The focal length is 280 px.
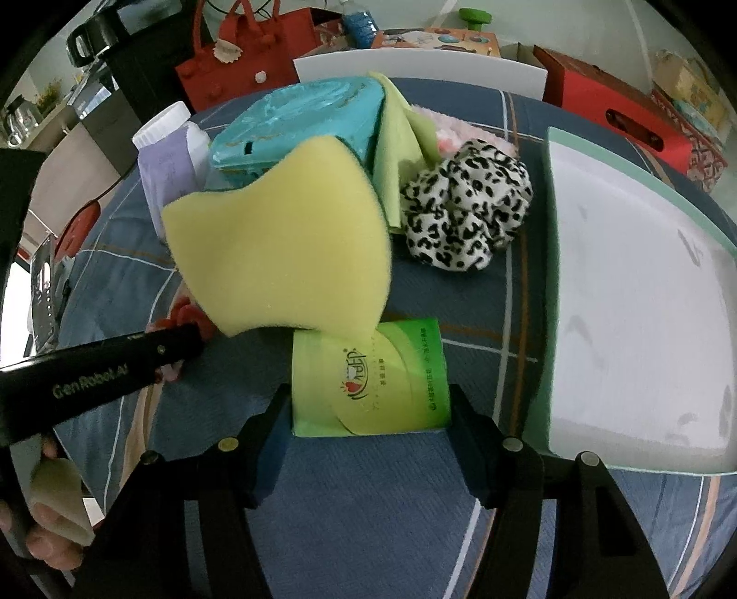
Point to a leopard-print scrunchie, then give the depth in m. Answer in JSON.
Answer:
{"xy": [465, 211], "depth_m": 0.123}

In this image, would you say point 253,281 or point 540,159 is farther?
point 540,159

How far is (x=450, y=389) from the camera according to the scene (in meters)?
0.107

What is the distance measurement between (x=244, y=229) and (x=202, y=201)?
0.028m

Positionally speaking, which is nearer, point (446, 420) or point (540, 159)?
point (446, 420)

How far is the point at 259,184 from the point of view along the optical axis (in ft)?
0.261

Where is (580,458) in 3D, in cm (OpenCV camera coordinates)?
(6.7, 4.4, 6.1)

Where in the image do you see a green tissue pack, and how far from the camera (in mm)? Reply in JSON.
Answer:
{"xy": [368, 378], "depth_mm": 107}

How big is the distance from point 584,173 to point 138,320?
38.6 centimetres

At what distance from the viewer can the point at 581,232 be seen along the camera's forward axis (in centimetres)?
14.3

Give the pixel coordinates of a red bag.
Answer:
[244, 65]

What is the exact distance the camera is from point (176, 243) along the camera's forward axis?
0.332 feet

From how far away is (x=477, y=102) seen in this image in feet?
0.762

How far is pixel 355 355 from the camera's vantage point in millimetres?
111

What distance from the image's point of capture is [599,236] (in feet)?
0.459

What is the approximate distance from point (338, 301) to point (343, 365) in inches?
1.05

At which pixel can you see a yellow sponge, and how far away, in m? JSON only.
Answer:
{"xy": [280, 257], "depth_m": 0.091}

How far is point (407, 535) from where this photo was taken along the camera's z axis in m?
0.097

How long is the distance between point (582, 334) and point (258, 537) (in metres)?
0.198

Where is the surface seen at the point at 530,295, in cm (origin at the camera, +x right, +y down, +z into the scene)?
(8.8, -1.2, 13.5)

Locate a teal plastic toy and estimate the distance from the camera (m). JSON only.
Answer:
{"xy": [304, 124], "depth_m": 0.093}

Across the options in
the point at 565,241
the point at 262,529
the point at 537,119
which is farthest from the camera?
the point at 537,119
